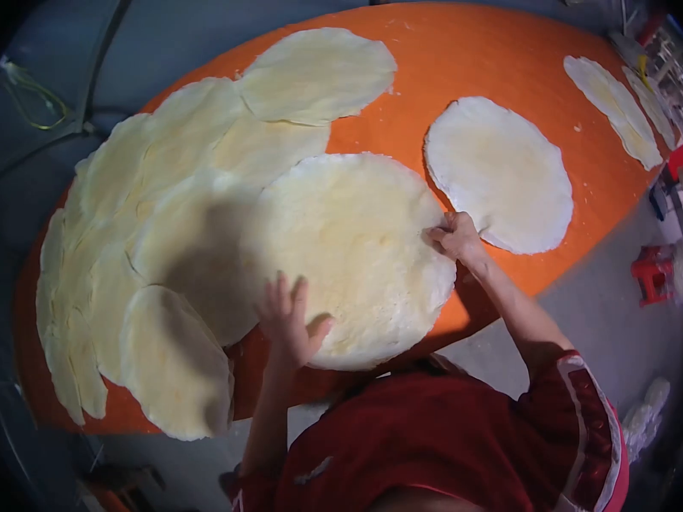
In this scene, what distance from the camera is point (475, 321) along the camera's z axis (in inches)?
17.01

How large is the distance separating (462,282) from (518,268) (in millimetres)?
131

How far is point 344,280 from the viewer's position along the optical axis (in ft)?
1.470

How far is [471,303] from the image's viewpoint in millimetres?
432

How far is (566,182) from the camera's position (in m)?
0.423

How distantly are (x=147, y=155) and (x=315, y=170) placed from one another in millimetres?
492

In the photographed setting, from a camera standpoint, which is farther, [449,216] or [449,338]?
[449,338]

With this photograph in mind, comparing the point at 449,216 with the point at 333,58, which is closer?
the point at 449,216

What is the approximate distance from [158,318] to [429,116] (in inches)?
29.00

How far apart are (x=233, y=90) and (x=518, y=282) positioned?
0.790 metres

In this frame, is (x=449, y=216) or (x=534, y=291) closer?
(x=449, y=216)

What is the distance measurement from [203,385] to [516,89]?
105.5 cm

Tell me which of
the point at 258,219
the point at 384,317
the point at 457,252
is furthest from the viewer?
the point at 258,219

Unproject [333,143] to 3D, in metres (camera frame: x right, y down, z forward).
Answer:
(-0.016, -0.223, 0.488)

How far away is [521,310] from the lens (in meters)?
0.294

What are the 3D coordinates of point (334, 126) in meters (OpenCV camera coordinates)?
(-0.016, -0.264, 0.490)

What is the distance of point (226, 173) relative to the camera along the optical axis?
48.9 centimetres

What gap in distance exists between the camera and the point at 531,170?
422mm

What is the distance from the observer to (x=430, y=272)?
407mm

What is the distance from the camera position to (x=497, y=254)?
432 mm

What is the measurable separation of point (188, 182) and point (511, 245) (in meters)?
0.682

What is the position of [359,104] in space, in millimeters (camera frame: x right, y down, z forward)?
(36, -326, 495)

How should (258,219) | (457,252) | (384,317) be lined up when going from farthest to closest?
(258,219) → (384,317) → (457,252)
